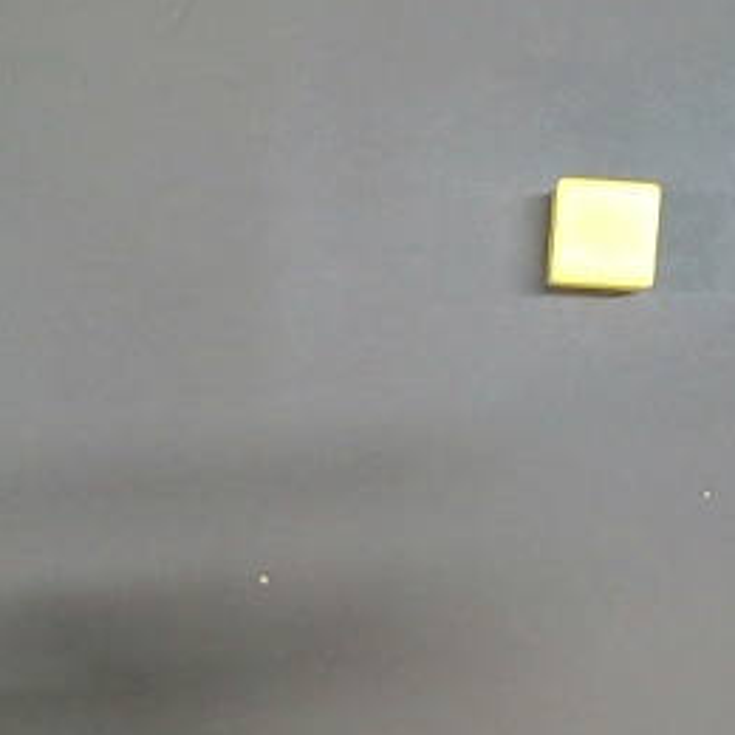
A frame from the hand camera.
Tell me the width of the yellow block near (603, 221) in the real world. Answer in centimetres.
~5.1cm
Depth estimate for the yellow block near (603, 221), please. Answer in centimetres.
~52.9cm
